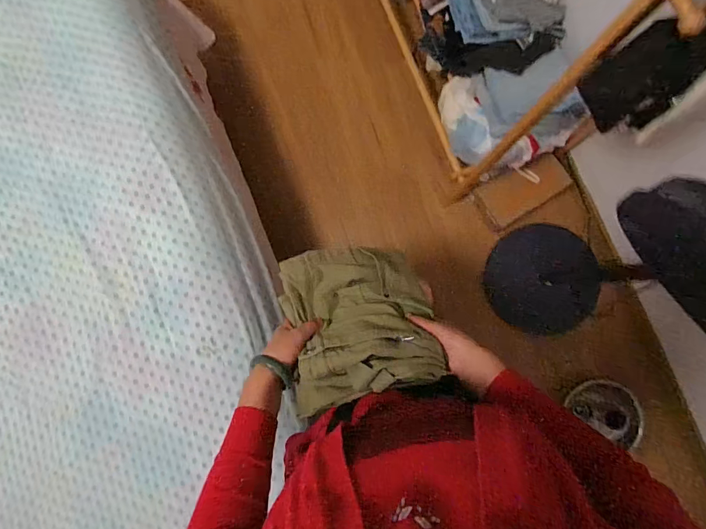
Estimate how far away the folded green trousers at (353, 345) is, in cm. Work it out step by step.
Edges: (308, 250), (347, 403)
Actual size ≈ 24.9 cm
Apparent size = √((347 - 308)² + (403 - 250)²) = 158 px
Focal length ≈ 400 px
Distance = focal length · actual size / apparent size = 400 · 24.9 / 158 = 63.0 cm
